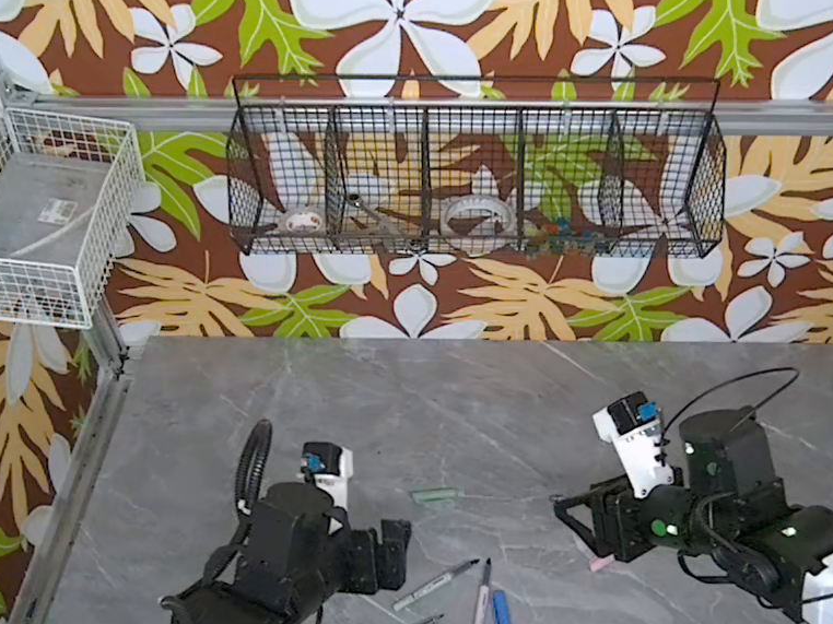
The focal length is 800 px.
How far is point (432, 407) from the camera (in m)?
1.168
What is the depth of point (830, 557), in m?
0.579
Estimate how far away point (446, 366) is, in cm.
123.7
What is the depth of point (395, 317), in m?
1.227
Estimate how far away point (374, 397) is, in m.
1.185
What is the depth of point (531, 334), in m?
1.249
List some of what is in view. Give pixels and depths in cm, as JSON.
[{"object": "blue pen cap", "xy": [501, 602], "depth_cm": 96.3}]
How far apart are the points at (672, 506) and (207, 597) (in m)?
0.400
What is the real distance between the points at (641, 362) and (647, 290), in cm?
11.1
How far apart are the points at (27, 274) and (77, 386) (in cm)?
45.1
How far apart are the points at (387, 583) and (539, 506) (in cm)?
33.6
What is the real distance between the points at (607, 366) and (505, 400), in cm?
17.4
